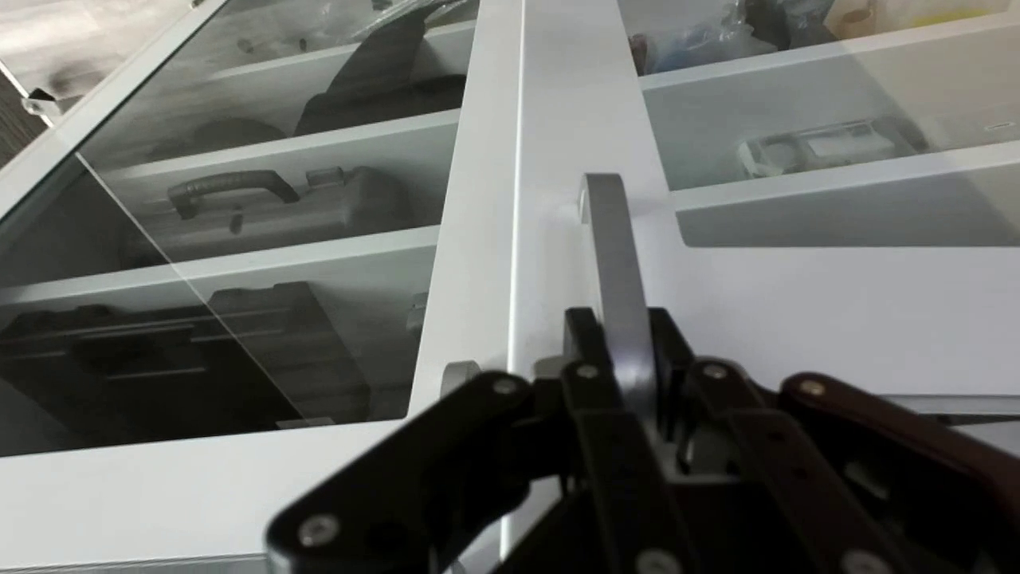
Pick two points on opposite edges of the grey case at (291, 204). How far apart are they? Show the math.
Actual size: about 30.9 cm
Edge pixels: (141, 226), (404, 188)
Apparent size = sqrt((404 - 141)^2 + (226 - 188)^2) = 266 px
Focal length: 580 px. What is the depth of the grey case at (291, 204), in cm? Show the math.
Depth = focal length * actual size / apparent size = 580 * 30.9 / 266 = 67.4 cm
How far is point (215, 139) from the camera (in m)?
0.853
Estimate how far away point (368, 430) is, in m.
0.298
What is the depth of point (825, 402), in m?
0.115
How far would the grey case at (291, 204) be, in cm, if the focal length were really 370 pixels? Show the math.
Depth = focal length * actual size / apparent size = 370 * 30.9 / 266 = 43.0 cm
